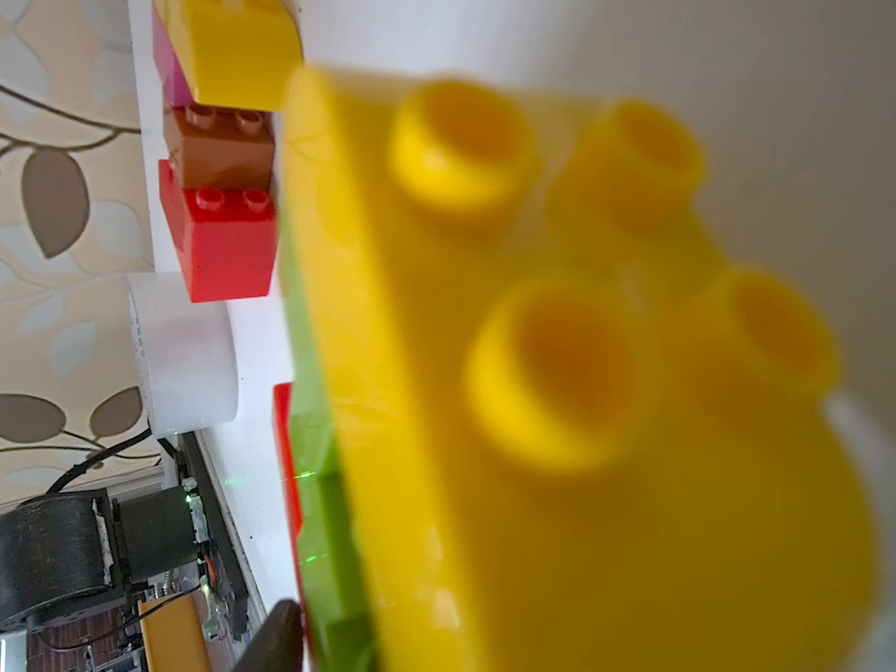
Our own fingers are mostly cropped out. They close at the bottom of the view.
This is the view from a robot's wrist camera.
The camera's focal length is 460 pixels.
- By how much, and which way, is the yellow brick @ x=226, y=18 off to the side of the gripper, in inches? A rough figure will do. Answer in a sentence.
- The side-to-side move that centers the gripper on the yellow brick @ x=226, y=18 is 2 inches to the left.
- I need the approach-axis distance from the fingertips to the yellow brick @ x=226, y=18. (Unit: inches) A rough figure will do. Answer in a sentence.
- Along the tool axis, the yellow brick @ x=226, y=18 sits beyond the tool tip by 4 inches.
